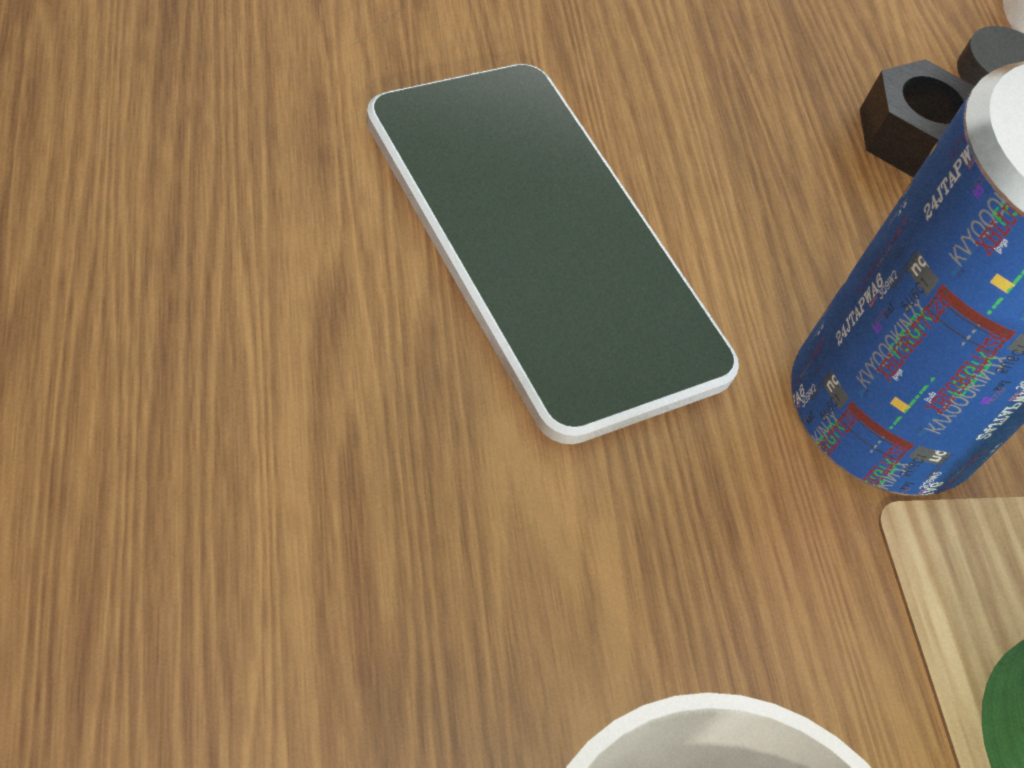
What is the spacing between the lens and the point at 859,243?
1.419ft

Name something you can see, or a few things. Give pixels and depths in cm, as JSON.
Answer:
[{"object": "nut", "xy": [902, 125], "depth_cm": 44.4}]

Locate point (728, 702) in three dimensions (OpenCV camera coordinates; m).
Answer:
(0.043, 0.063, 0.241)

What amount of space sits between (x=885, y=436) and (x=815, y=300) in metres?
0.076

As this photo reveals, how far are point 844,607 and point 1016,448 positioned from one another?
0.301 ft

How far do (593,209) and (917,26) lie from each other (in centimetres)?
19.8

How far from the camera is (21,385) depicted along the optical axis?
0.340 meters

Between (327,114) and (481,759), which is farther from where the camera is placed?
(327,114)

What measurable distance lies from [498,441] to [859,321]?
0.356 feet

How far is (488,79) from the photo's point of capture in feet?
1.415

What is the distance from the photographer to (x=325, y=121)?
0.417m

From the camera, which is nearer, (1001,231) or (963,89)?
(1001,231)

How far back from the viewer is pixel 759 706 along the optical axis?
9.52 inches

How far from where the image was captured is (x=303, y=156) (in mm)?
406

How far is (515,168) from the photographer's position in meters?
0.410

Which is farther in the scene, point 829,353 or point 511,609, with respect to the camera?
point 829,353

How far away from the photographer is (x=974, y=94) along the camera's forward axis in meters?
0.299

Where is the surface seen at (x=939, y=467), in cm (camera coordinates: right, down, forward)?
(12.5, 2.4, 35.7)
